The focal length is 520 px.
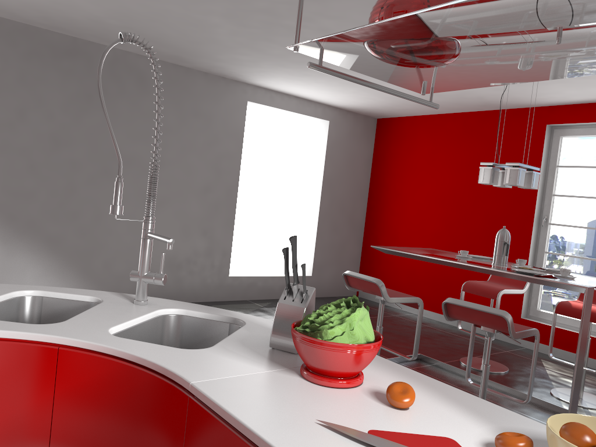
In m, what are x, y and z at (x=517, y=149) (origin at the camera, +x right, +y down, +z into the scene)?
(2.45, -0.82, 5.76)

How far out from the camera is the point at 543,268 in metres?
3.74

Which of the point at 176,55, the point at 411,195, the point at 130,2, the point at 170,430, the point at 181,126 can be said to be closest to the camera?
the point at 170,430

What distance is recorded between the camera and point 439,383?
4.37 feet

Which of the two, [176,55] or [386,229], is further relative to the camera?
[386,229]

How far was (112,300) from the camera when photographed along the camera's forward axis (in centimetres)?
184

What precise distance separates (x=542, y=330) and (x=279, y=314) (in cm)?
482

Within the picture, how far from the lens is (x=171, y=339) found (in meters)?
1.82

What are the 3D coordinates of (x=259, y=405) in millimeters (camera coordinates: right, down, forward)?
(-80, 375, 1061)

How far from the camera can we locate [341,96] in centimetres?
621

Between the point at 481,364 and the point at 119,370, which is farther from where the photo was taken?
the point at 481,364

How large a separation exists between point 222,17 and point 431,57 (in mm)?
3188

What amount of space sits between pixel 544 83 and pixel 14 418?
479cm

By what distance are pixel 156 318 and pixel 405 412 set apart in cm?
97

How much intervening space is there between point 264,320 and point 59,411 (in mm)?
683

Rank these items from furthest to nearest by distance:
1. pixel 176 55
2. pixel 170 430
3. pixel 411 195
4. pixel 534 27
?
pixel 411 195 → pixel 176 55 → pixel 170 430 → pixel 534 27

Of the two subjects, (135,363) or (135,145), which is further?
(135,145)

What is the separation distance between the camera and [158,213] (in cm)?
557

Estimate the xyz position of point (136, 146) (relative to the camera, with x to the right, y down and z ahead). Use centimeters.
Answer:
(-167, -80, 535)

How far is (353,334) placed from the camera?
121cm

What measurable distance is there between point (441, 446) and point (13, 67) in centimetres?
493

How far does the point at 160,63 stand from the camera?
541 centimetres

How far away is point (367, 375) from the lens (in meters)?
1.33
